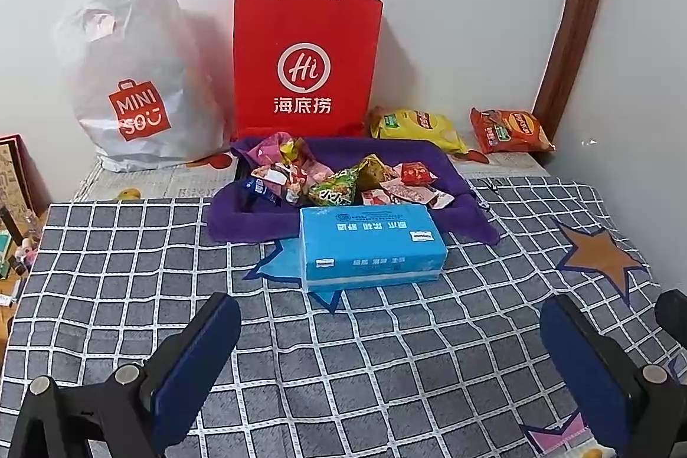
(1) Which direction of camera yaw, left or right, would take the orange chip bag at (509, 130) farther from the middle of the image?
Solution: left
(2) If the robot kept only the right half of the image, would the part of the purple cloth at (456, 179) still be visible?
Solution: yes
